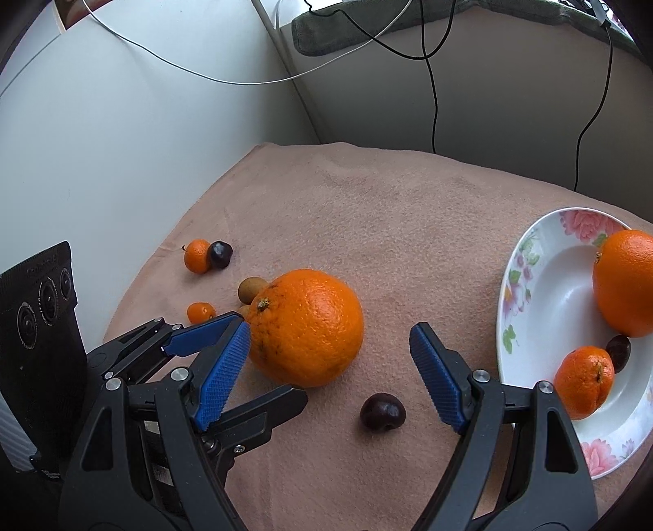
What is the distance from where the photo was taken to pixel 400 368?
13.5 cm

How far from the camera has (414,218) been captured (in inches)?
7.68

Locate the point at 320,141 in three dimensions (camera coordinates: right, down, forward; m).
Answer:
(-0.017, -0.253, 0.504)

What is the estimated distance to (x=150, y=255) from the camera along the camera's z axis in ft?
0.979

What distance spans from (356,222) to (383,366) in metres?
0.121

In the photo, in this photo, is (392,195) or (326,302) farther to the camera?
(392,195)

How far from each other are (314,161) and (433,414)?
28.6 cm

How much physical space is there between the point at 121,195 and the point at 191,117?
149 mm

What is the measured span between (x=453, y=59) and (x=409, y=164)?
7.10 inches

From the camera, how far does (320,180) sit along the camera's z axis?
265mm

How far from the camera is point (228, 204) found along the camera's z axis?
31.1cm

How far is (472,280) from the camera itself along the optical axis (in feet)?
0.485

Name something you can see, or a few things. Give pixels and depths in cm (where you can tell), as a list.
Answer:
- large orange (306, 327): 11.6 cm
- flowered plate (531, 294): 11.0 cm
- dark cherry (618, 352)
- pink cloth (408, 229): 19.1 cm
- mandarin (585, 382)

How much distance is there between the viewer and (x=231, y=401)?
153 millimetres

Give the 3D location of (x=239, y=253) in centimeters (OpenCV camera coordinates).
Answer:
(-9.1, -0.4, 24.6)

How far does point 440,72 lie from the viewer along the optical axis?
24.4 cm

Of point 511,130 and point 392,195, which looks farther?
point 511,130
